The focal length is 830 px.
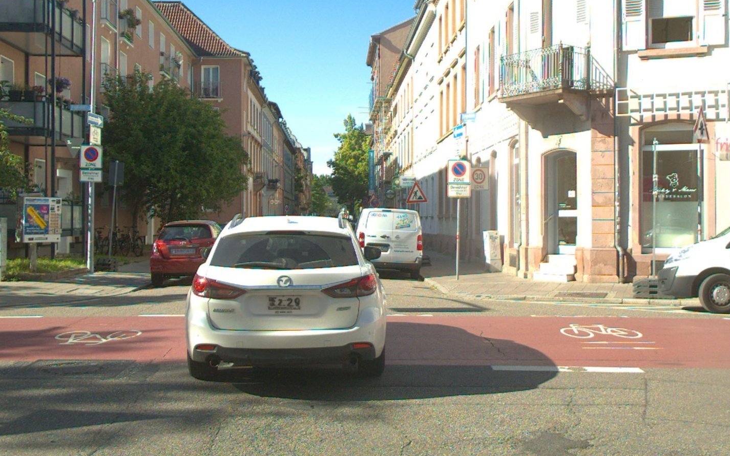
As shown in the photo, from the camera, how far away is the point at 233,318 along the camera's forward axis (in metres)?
6.65

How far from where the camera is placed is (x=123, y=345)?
964 cm

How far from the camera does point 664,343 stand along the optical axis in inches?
382

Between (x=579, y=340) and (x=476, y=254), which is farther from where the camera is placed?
(x=476, y=254)

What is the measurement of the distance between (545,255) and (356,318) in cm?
1436

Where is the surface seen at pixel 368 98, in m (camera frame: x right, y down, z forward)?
(0.30, -11.54, 76.69)

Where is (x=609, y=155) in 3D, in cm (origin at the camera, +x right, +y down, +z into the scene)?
(564, -160, 1893)

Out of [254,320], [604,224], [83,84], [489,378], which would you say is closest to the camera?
[254,320]

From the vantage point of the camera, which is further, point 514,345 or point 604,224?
point 604,224

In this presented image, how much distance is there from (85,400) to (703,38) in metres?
16.0

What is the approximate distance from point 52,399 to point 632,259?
14848 mm

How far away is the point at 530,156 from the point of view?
20702mm

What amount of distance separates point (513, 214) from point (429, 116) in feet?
65.8

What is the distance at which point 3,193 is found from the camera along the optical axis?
24.0 meters

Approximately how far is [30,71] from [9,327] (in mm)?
17869

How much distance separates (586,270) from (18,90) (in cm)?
1628

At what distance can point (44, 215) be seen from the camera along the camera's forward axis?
64.2 feet

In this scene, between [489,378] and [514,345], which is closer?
[489,378]

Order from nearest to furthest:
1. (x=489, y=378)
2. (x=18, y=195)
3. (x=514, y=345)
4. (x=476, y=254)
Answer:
(x=489, y=378)
(x=514, y=345)
(x=18, y=195)
(x=476, y=254)

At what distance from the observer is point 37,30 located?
23556mm

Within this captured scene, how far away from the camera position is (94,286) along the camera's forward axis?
18.9 m

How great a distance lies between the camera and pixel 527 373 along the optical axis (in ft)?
25.7

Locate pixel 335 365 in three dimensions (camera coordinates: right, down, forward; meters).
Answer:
(-0.24, 1.06, 6.75)
